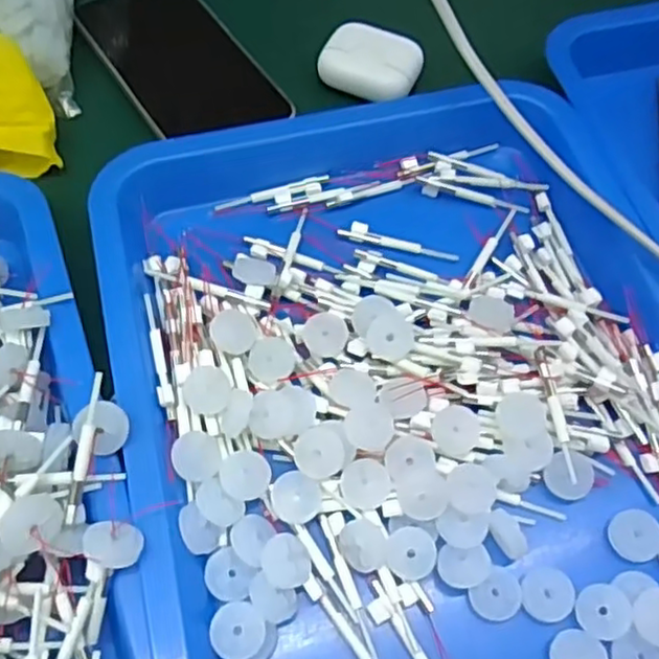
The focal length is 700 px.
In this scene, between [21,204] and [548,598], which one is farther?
[21,204]

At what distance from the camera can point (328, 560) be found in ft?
0.95

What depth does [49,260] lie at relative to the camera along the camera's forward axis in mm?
329

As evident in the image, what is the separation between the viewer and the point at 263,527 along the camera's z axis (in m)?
0.29

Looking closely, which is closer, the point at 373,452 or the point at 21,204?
the point at 373,452

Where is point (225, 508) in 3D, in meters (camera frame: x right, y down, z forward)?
(-0.042, 0.073, 0.284)

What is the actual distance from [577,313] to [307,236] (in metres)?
0.14

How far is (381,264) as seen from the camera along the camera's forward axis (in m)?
0.36

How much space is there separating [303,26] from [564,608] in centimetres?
36.5

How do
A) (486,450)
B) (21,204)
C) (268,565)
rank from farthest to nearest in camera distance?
(21,204) > (486,450) > (268,565)

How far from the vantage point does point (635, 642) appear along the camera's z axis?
277 mm

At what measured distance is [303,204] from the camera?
14.84 inches

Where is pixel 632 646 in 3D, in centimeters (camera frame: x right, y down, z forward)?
(12.0, 12.6, 27.7)

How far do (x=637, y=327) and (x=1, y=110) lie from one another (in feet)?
1.13

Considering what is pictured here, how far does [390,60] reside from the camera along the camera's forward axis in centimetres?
40.5

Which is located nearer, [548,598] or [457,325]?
[548,598]

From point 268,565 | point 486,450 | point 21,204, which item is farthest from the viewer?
point 21,204

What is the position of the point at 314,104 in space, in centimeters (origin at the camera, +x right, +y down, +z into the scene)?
(-0.9, -13.3, 41.0)

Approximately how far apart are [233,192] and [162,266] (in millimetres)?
61

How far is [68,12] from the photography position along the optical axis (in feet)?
1.33

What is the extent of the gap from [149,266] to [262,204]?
0.07m

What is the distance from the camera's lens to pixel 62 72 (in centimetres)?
40.5

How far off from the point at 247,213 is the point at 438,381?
0.14 meters
